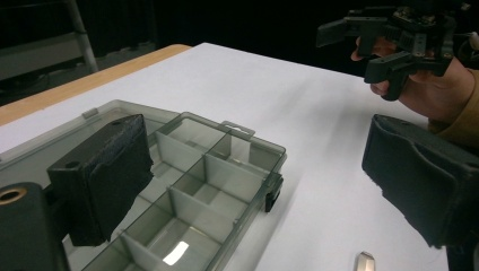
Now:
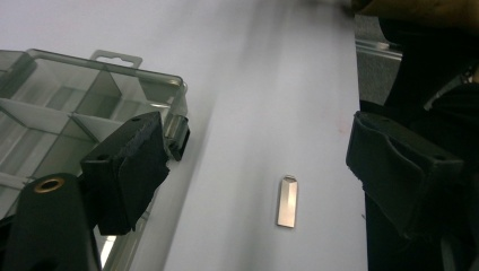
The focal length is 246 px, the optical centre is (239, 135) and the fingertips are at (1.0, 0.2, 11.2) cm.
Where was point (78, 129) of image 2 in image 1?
[201, 167]
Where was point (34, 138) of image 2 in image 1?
[161, 170]
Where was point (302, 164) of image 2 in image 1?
[378, 244]
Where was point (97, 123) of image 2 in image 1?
[217, 164]
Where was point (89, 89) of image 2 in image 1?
[213, 147]
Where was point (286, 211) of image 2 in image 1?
out of view
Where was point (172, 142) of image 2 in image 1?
[269, 192]
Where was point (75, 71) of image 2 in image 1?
[204, 131]
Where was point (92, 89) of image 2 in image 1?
[214, 147]
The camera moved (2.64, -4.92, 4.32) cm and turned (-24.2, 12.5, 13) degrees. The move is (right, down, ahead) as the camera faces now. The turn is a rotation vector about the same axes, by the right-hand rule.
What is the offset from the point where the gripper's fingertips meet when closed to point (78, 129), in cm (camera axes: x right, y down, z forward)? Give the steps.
In image 1: (201, 167)
Lens distortion: small
Corrected for the turn = (201, 167) rotated by (24.2, -12.5, -13) degrees = (137, 75)
Shift in x = 137 - 78 = 59 px
Pixels from centre = 137 - 239 = -102 px
Depth = (focal length * move right - pixels from centre * move ahead) / shift = (246 * 2.64 - (-102) * 4.32) / 59 = (649.44 - (-440.64)) / 59 = 1090.08 / 59 = 18.5 cm
Right of the camera = (x - centre x) * depth / focal length = (78 - 239) * 18.5 / 246 = -12.1 cm
Down from the camera = (y - centre y) * depth / focal length = (129 - 135) * 18.5 / 246 = -0.5 cm
From the fingertips = (right, down, depth) - fingertips = (-12.1, -0.5, 18.5) - (1.0, 0.2, 11.2) = (-13.1, -0.7, 7.3) cm
Between the fingers? no
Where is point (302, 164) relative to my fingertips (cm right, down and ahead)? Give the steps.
In image 1: (378, 244)
Lens distortion: small
Corrected for the turn = (378, 244) rotated by (24.2, -12.5, -13) degrees = (314, 107)
Shift in y = 107 - 164 = -57 px
Pixels from centre = 107 - 135 = -28 px
Depth = (focal length * move down - pixels from centre * move ahead) / shift = (246 * (-4.92) - (-28) * 4.32) / (-57) = (-1210.32 - (-120.96)) / (-57) = -1089.36 / (-57) = 19.1 cm
Right of the camera = (x - centre x) * depth / focal length = (302 - 239) * 19.1 / 246 = 4.9 cm
Down from the camera = (y - centre y) * depth / focal length = (164 - 135) * 19.1 / 246 = 2.3 cm
From the fingertips = (right, down, depth) - fingertips = (4.9, 2.3, 19.1) - (1.0, 0.2, 11.2) = (3.9, 2.1, 7.9) cm
Between the fingers? no
